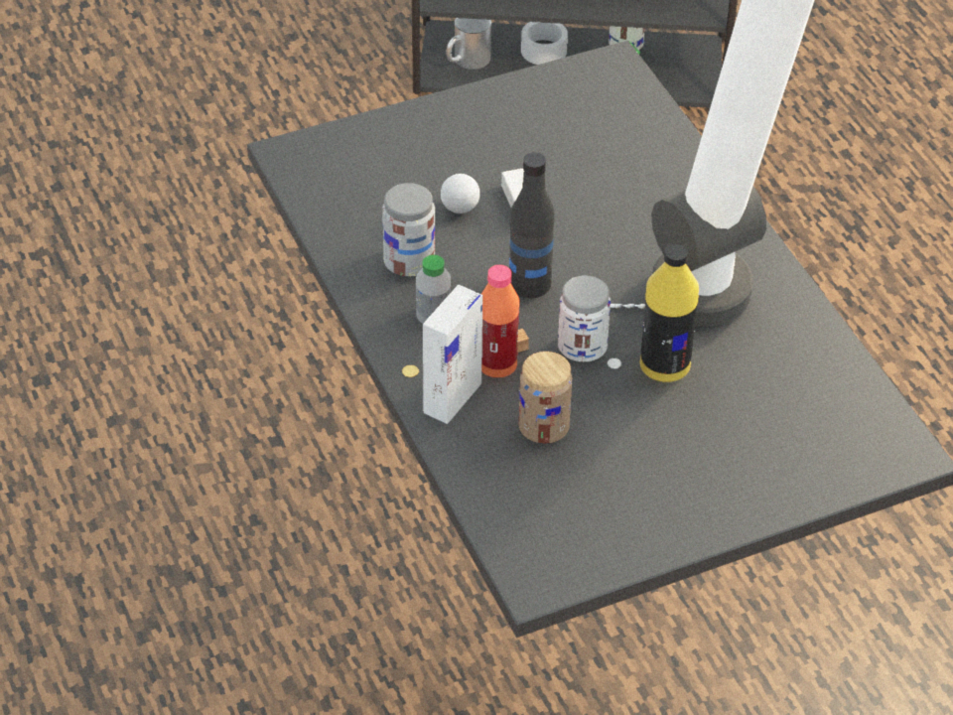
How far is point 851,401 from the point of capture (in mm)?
3062

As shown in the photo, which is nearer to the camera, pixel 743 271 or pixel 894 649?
pixel 743 271

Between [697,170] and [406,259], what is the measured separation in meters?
0.447

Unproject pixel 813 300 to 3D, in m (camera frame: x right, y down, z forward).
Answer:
(0.473, -0.080, 3.195)

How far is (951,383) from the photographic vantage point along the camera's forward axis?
4277mm

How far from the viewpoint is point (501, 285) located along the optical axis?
2.977m

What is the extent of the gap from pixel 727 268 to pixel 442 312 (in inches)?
17.34

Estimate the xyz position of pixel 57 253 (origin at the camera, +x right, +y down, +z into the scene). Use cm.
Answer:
(-82.8, -20.5, 449.8)

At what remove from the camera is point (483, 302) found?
3.004 metres

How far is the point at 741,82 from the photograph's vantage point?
2.824 metres

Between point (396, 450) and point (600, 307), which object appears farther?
point (396, 450)

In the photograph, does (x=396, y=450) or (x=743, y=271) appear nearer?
(x=743, y=271)

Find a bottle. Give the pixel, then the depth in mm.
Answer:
[431, 286], 3101 mm

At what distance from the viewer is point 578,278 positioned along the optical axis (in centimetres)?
306.6

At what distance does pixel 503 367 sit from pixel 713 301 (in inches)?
12.26

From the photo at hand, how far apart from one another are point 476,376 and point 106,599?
3.719 feet

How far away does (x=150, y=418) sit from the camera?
4.196 meters

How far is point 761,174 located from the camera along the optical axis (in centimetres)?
468.2
